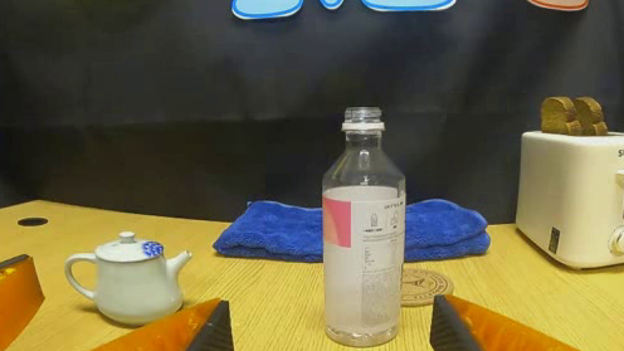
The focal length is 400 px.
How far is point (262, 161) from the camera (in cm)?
61.6
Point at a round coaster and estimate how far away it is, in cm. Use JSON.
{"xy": [429, 284], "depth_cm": 37.1}
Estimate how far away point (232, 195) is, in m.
0.626
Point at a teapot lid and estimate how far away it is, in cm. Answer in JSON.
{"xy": [127, 250], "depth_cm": 28.0}
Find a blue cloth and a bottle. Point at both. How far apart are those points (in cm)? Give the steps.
Blue cloth: at (272, 232), depth ≈ 49.2 cm
Bottle: at (361, 188), depth ≈ 25.3 cm
Difference in the image plane ≈ 13.8 cm
Depth difference = 49.2 − 25.3 = 23.9 cm
Total distance = √(difference in the image plane² + depth difference²) = √(13.8² + 23.9²) = 27.6 cm
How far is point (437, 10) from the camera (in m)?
0.581
